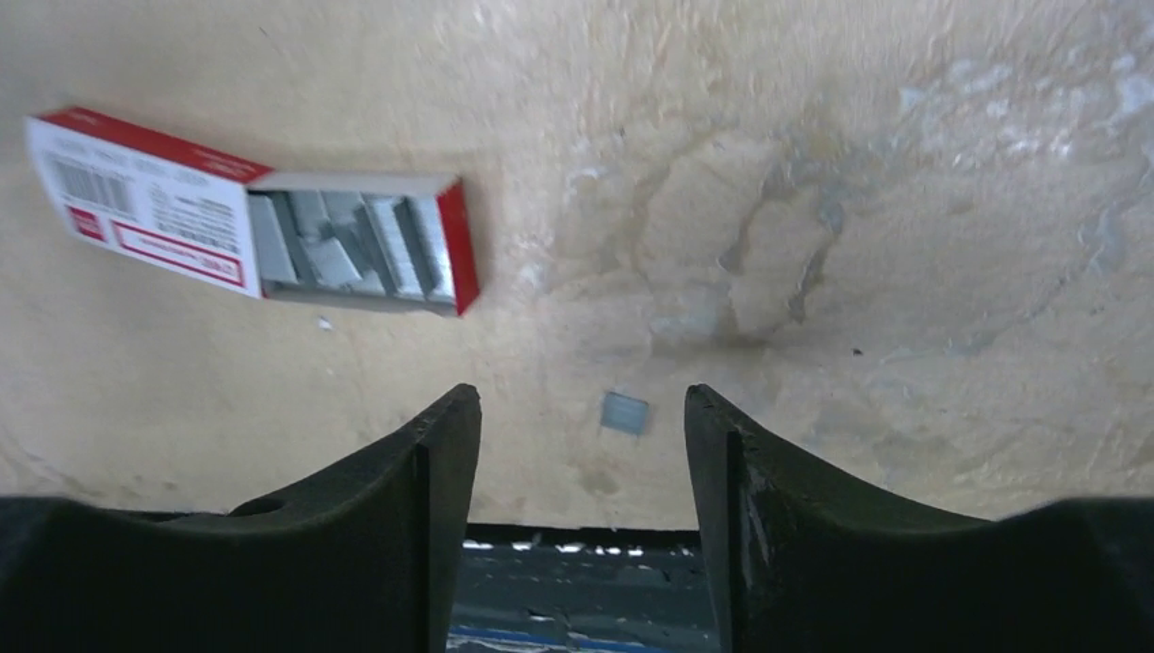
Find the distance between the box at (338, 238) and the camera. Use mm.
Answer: Estimated at 161 millimetres.
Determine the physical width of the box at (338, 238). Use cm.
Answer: 3.9 centimetres or so.
